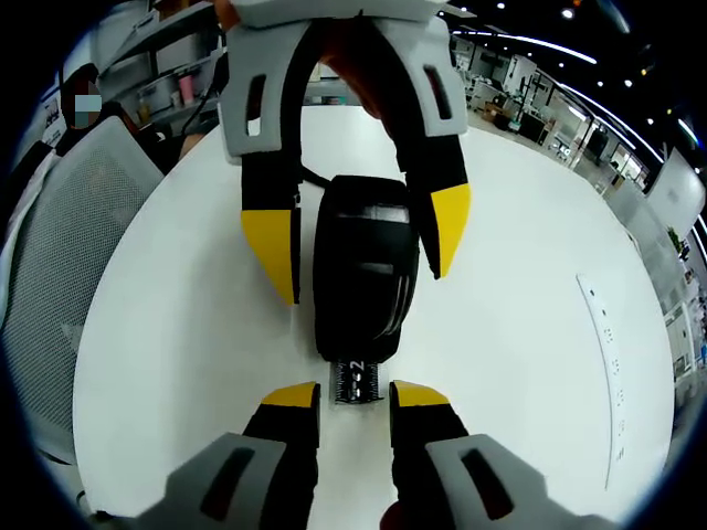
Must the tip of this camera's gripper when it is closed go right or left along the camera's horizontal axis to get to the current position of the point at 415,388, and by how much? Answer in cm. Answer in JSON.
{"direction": "right", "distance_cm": 2.2}

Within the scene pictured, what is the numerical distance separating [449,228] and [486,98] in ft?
17.432

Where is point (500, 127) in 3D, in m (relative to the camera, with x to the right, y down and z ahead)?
(2.624, -2.652, 3.085)

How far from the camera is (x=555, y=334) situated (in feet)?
0.502

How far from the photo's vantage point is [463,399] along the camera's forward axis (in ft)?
0.409

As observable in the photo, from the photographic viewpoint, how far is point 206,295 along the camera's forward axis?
5.95 inches

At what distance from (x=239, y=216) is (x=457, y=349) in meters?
0.218

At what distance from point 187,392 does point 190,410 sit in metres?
0.012

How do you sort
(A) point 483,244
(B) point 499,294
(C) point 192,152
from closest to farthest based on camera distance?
(B) point 499,294
(A) point 483,244
(C) point 192,152

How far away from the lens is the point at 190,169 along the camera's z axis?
25.8 centimetres

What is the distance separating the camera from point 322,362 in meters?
0.134

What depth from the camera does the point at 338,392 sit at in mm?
114

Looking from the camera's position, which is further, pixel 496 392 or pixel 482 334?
pixel 482 334

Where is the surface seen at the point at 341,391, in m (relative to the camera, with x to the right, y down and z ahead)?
(-0.008, 0.064, 0.114)

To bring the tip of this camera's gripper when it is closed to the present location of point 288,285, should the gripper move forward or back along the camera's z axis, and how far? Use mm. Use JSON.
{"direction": "back", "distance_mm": 25}

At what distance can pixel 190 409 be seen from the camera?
10.3cm

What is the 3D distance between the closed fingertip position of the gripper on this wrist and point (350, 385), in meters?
0.014

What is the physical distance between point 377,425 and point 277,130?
0.153 meters

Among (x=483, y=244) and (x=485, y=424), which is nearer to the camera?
(x=485, y=424)

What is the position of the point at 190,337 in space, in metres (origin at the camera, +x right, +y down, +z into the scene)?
(-0.119, 0.046, 0.131)

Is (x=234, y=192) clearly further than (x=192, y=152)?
No

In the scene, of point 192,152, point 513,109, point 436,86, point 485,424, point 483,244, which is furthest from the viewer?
point 513,109

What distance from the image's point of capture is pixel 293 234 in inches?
3.61

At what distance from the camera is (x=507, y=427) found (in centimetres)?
11.1

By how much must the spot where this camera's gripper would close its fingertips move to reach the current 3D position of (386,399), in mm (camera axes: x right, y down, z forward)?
(13, 14, -1)

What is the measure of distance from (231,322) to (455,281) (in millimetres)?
172

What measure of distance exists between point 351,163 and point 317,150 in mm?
59
